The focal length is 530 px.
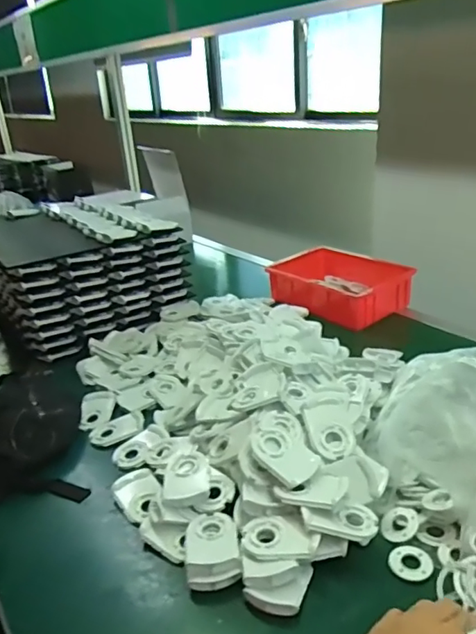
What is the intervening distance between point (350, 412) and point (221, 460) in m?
0.189

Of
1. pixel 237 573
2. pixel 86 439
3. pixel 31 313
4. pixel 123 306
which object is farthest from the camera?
pixel 123 306

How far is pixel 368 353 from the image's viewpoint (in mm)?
985

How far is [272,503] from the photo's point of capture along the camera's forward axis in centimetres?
61.8

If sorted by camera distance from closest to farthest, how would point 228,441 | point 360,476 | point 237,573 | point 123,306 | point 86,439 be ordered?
1. point 237,573
2. point 360,476
3. point 228,441
4. point 86,439
5. point 123,306

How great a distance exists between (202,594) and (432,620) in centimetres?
24.4

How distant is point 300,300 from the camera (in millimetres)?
1278

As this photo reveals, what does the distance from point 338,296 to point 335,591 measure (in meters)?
0.701

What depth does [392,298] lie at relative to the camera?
1.188 m

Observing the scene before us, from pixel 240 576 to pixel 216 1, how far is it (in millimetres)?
1738

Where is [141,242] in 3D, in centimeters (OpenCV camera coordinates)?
(-20.8, -15.9, 115.0)

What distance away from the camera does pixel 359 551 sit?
0.596 meters

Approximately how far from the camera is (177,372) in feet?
3.188

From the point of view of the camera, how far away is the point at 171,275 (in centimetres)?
122.1

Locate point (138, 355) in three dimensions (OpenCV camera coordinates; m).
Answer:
(-0.204, 0.080, 1.094)

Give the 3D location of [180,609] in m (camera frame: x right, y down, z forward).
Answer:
(-0.062, 0.318, 0.570)

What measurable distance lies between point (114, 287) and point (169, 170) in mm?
776

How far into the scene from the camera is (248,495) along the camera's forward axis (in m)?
0.623

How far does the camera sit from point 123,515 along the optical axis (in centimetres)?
68.4

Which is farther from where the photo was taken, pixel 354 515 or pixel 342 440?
pixel 342 440

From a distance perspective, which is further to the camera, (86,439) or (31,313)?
(31,313)

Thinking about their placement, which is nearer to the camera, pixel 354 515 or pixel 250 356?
pixel 354 515

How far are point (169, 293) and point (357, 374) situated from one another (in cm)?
55.8
